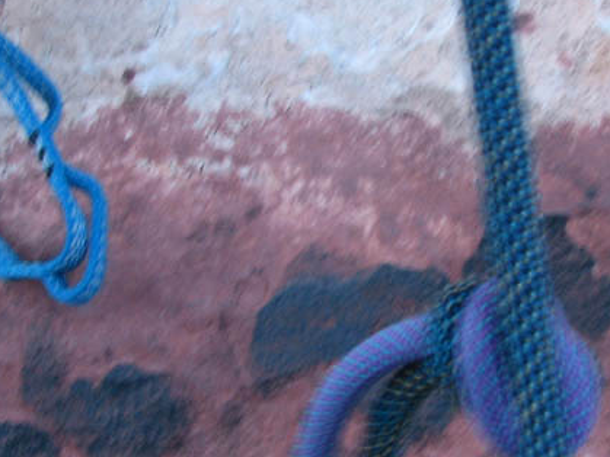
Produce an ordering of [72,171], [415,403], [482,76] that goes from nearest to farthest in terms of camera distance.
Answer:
[482,76]
[415,403]
[72,171]

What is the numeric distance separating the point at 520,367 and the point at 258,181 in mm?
367

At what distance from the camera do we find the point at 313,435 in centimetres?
52

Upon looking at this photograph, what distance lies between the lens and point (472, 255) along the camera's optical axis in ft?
2.48

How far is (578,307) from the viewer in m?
0.74

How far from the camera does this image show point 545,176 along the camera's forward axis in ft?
2.48

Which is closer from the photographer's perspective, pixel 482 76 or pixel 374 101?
pixel 482 76

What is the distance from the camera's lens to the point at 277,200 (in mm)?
768

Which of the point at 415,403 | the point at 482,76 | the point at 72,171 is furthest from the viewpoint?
the point at 72,171

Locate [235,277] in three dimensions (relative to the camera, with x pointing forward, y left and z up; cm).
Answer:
(76, 5, -3)

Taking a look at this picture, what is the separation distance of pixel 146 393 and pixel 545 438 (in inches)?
14.9

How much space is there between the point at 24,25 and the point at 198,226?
0.19m

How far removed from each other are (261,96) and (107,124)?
0.11 meters

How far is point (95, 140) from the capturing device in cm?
79

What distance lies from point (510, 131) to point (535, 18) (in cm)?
38

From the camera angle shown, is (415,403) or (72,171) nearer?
(415,403)

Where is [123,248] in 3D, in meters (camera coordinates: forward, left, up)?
(0.77, 0.12, -0.01)

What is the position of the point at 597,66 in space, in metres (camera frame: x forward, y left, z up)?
(0.77, -0.20, 0.11)

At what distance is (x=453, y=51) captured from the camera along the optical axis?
2.56 ft

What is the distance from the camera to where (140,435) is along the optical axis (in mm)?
754

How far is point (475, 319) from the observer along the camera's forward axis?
45cm

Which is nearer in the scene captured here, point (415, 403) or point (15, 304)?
point (415, 403)

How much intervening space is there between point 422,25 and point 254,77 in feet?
0.40
